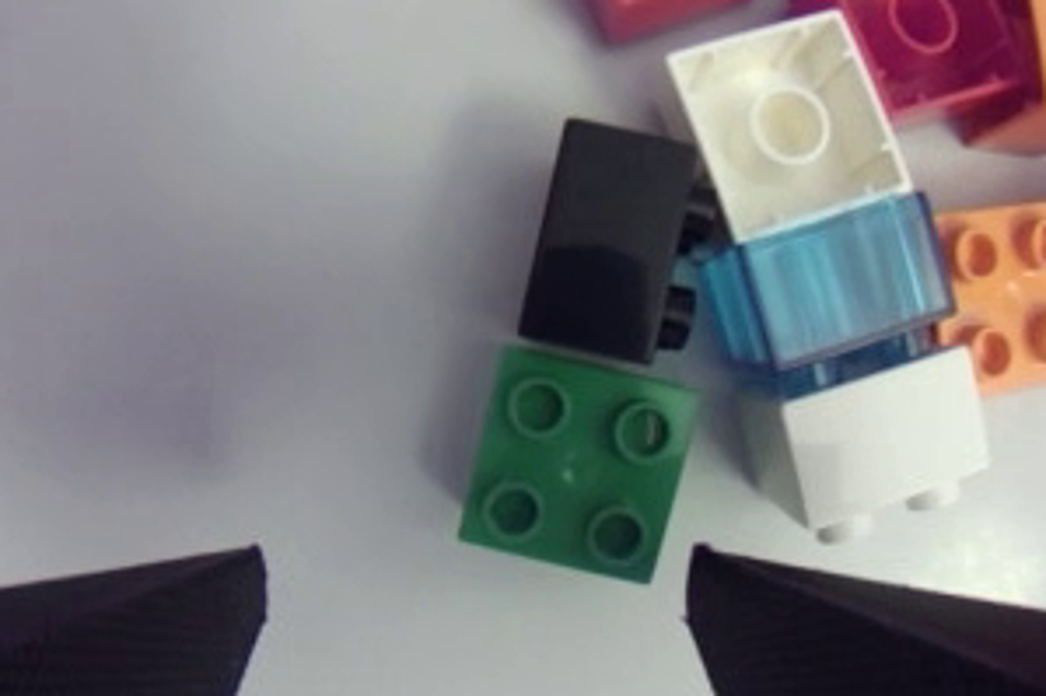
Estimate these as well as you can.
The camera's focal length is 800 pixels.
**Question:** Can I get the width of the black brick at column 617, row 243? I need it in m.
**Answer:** 0.019

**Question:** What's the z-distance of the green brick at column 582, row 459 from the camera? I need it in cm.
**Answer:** 12.0

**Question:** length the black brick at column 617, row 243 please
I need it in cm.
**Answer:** 3.1

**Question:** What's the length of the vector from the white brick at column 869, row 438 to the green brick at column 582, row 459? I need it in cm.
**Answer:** 4.3

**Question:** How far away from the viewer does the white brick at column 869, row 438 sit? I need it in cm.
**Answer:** 10.4

